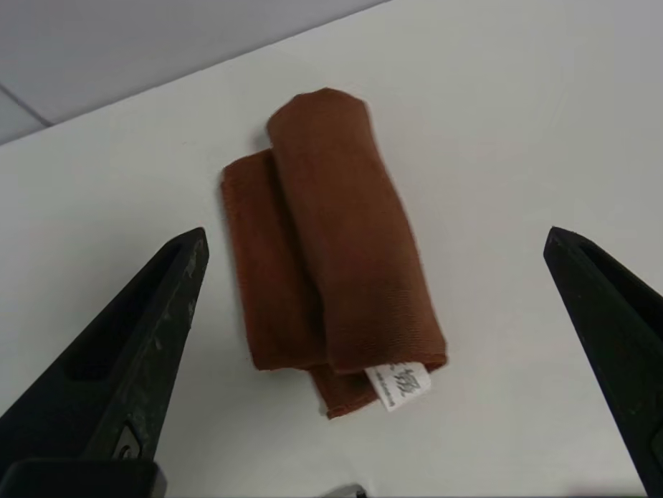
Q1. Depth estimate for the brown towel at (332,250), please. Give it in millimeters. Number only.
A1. 227

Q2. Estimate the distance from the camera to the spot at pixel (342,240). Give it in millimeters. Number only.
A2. 228

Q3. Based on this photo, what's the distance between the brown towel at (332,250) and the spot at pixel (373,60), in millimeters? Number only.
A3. 168

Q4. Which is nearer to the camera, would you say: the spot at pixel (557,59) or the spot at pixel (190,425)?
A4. spot at pixel (190,425)

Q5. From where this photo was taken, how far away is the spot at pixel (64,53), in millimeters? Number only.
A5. 282

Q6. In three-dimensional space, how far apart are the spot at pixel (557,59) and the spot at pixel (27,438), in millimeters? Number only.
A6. 352

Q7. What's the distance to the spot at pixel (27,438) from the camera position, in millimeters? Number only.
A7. 64

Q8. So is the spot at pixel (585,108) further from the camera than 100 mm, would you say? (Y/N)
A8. Y

